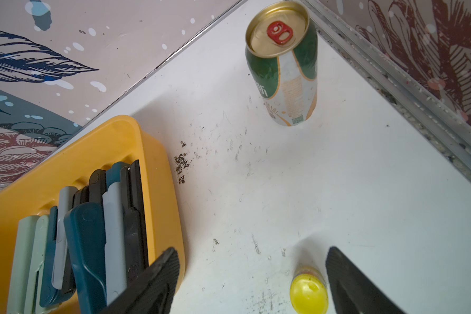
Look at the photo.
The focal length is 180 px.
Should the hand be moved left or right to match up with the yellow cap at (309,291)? Going by the photo, right.
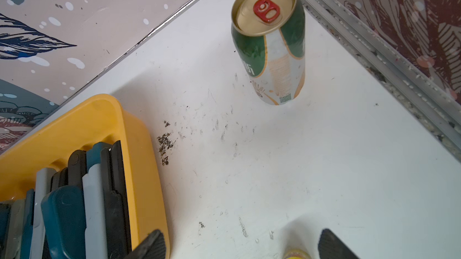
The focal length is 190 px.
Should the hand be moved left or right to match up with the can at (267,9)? Going by the photo, right.
